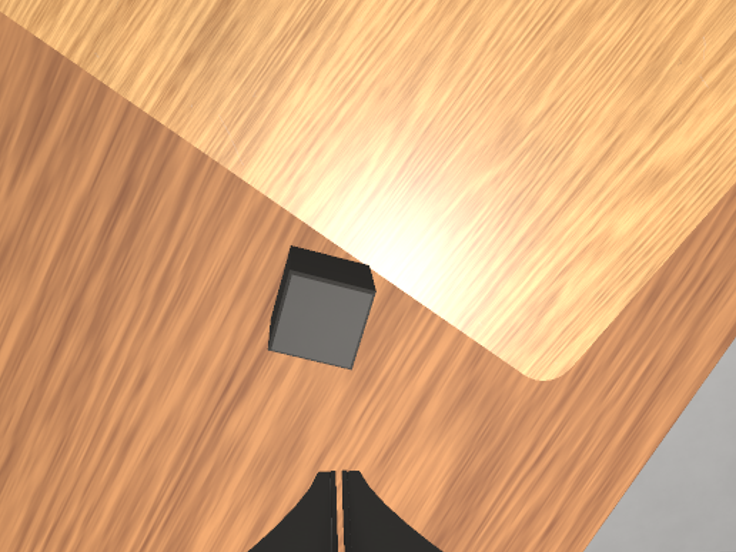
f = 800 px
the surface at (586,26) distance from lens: 36cm
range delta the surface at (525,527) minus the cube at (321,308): 9cm
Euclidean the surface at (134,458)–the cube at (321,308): 14cm
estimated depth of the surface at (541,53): 36cm
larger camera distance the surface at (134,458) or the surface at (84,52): the surface at (134,458)
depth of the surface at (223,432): 41cm
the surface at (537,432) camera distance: 42cm
